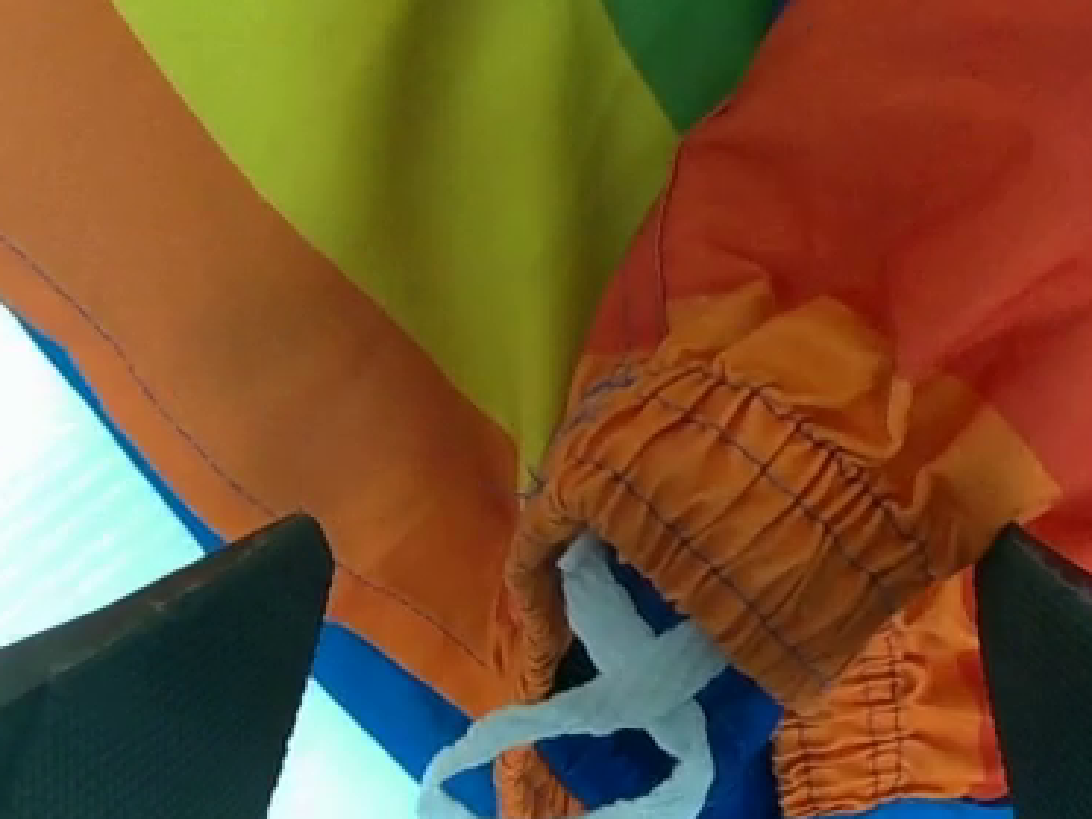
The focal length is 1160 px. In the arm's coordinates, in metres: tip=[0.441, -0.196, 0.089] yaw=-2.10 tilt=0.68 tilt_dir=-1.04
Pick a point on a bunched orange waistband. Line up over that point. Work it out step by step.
Bunched orange waistband: at (779, 474)
Spot straight below the gripper: (643, 539)
Gap right in the image ≈ 0.009 m
Gap up in the image ≈ 0.016 m
Image right, in the arm's axes = (cos(yaw), sin(yaw)) = (cos(-2.10), sin(-2.10)) = (-0.505, -0.863)
Image up, in the arm's axes = (-sin(yaw), cos(yaw)) = (0.863, -0.505)
Move = gap right × image right + gap up × image up = 0.009 × (-0.505, -0.863) + 0.016 × (0.863, -0.505) = (0.009, -0.016) m
Target = tip + move = (0.441, -0.196) + (0.009, -0.016) = (0.450, -0.212) m
Length of the move = √(0.009² + (-0.016)²) = 0.018 m
Lined up before the move (within 0.02 m)? 0.018 < 0.02, so yes
